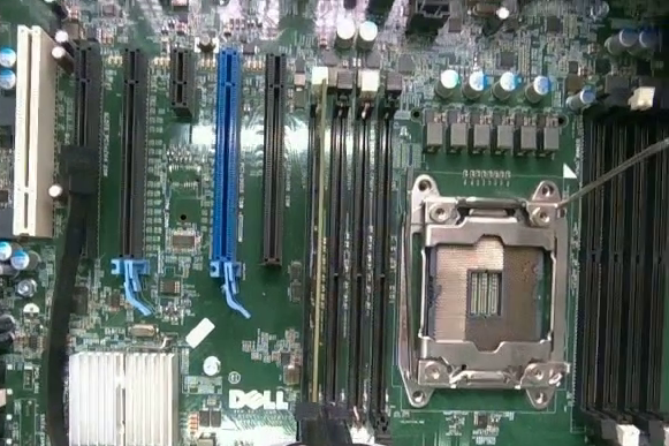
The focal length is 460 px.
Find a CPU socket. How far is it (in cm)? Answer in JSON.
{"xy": [486, 304], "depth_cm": 20.4}
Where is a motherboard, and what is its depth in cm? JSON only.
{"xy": [329, 212], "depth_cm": 20.1}
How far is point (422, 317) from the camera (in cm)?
20.1
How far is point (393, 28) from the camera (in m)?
0.203
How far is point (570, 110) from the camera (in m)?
0.206
